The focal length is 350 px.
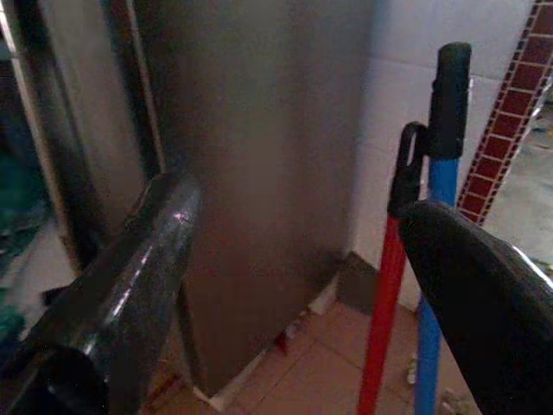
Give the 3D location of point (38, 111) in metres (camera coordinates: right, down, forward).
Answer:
(-0.375, -0.147, 0.543)

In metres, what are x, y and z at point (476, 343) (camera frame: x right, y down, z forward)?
(0.041, 0.029, 0.073)

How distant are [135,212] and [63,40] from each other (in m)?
0.54

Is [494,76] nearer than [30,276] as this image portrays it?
No

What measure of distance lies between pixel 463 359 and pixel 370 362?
31.8 centimetres

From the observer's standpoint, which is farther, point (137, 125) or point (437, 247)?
point (137, 125)

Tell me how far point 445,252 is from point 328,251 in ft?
3.12

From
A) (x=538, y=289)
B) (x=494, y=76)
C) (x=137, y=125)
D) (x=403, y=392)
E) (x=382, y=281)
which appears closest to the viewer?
(x=538, y=289)

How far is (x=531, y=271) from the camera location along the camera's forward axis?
0.218ft

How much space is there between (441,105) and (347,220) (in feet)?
2.78

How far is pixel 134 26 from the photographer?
14.94 inches

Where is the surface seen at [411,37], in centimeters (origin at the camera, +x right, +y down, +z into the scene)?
(30.5, -38.8, 80.5)

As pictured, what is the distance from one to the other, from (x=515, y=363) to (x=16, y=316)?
0.65 m

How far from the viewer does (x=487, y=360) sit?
0.228 ft

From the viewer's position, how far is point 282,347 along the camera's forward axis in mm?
987

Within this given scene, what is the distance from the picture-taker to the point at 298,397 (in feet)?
2.88

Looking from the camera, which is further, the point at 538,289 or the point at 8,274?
the point at 8,274

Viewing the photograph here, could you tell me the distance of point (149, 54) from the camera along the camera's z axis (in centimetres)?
40.1

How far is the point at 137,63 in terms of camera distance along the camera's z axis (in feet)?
1.32

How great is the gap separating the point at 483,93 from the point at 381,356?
2.144ft

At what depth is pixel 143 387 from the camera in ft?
0.23

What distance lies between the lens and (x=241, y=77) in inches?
20.67

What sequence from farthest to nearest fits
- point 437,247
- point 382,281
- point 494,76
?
point 494,76, point 382,281, point 437,247
